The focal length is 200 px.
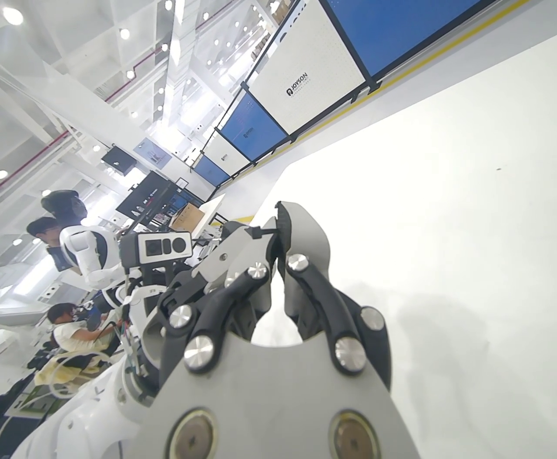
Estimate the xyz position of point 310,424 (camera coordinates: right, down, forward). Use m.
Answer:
(0.004, 0.052, 0.048)

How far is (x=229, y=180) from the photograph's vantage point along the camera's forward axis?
4.831m

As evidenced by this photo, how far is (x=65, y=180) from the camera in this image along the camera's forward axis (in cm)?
374.8

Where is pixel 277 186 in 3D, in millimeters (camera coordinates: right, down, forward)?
(-54, -100, 684)

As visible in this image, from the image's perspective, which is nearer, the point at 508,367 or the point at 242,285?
the point at 242,285

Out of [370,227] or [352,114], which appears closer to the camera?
[370,227]

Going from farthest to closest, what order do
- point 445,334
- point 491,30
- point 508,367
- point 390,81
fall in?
point 390,81 → point 491,30 → point 445,334 → point 508,367

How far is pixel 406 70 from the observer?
187.7 centimetres

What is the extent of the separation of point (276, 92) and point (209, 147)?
7.244ft

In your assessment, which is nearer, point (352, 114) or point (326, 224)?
point (326, 224)

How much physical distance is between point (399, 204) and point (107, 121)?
4885mm

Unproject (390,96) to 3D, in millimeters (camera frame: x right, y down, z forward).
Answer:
(920, -1117, 1826)

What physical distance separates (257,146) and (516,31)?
10.035 ft

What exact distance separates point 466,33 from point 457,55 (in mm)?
271

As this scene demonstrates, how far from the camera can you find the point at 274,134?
3101 mm

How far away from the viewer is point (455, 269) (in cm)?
18.9

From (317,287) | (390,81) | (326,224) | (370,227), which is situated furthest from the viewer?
(390,81)

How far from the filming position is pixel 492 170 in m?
0.216

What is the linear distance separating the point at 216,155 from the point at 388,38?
3559 millimetres

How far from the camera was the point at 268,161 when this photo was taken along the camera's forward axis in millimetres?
3551

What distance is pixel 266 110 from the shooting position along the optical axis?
108.64 inches

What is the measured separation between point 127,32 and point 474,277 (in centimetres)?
530.5

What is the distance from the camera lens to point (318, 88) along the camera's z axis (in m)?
2.268
